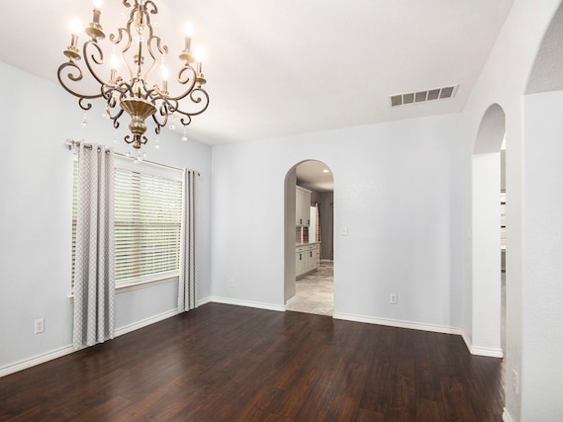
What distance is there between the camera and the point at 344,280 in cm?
420

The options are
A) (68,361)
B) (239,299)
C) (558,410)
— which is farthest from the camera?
(239,299)

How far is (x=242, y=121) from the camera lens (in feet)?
13.0

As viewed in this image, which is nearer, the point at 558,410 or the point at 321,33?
the point at 558,410

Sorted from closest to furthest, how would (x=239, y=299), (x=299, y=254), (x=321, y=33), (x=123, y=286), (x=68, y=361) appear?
(x=321, y=33) → (x=68, y=361) → (x=123, y=286) → (x=239, y=299) → (x=299, y=254)

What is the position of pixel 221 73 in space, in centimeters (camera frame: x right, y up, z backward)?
(-55, 125, -272)

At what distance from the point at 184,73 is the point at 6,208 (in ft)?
6.41

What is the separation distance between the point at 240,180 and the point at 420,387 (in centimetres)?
361

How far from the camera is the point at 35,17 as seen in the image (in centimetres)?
196

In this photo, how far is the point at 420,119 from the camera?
3.92 metres

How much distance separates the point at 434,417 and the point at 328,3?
9.18ft

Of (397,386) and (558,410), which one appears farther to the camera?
(397,386)

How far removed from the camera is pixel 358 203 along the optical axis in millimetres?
4185

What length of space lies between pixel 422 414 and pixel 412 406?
92mm

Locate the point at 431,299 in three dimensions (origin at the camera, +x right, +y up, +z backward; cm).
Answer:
(185, -110, -381)

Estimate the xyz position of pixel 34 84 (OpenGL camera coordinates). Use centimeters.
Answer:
(-231, 118, -272)

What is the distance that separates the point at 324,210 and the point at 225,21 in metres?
9.87

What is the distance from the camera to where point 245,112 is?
3.65 meters

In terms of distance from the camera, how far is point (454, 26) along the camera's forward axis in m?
2.13

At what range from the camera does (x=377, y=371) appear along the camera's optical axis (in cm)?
272

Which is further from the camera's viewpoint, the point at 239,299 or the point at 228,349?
the point at 239,299

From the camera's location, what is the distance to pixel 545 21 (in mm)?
1494

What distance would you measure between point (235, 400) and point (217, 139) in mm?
3680
